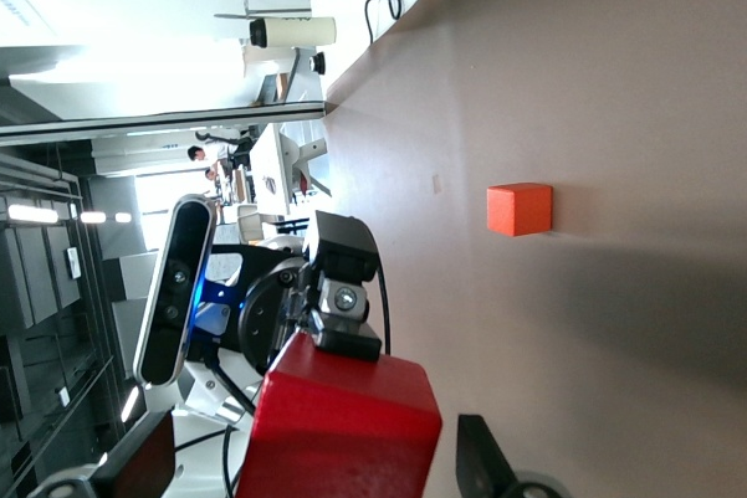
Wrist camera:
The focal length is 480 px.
Q1. How much up or down, in tool terms, separates the jaws' aim from the red block at (344,427)? [centimetres]
A1. It's 0.8 centimetres down.

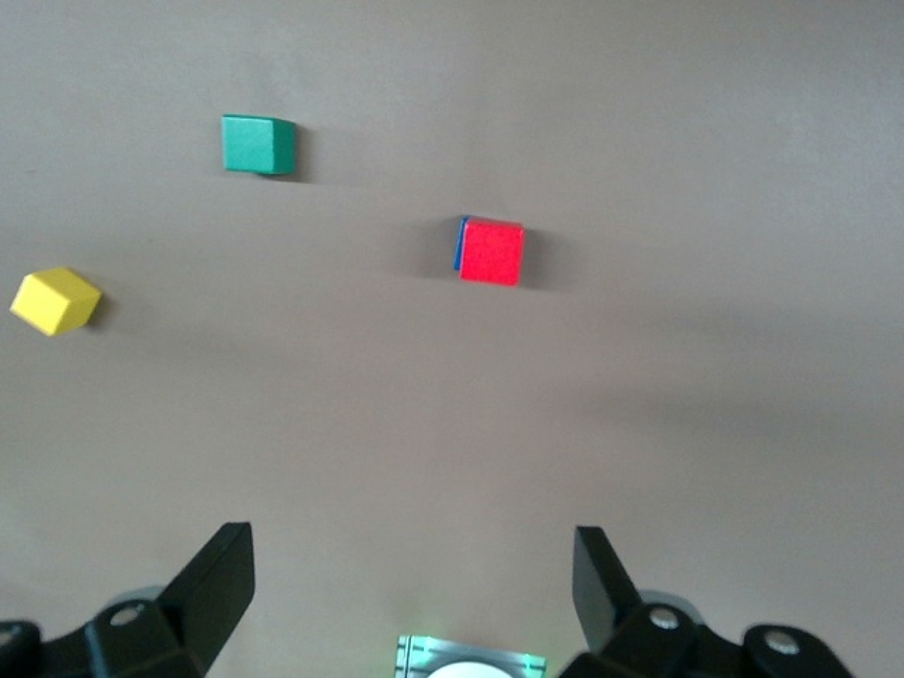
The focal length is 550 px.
Q2. How much up or down, in tool terms, separates the jaws' aim from the green cube at (259,144)? [centimetres]
A2. It's 19.9 centimetres up.

